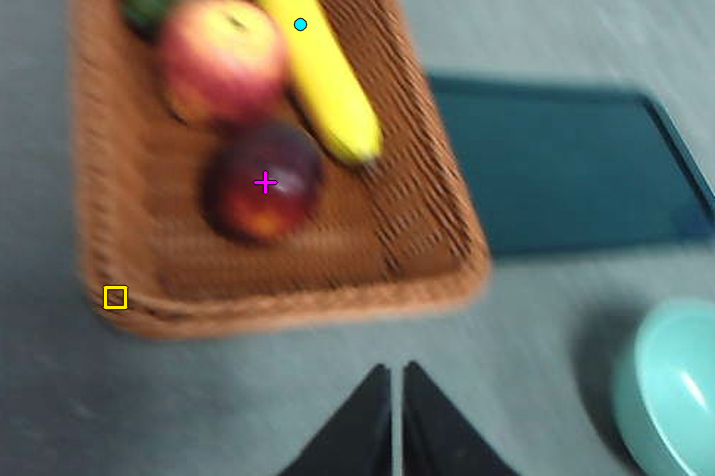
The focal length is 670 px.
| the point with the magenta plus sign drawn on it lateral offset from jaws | Left: 6.6 cm. |
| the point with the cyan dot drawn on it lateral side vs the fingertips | Left. |
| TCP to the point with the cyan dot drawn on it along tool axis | 31.9 cm. |
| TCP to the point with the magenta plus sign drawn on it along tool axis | 20.7 cm. |
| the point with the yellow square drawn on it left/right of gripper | Left. |
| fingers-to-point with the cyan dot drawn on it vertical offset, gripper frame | Up: 4.2 cm. |
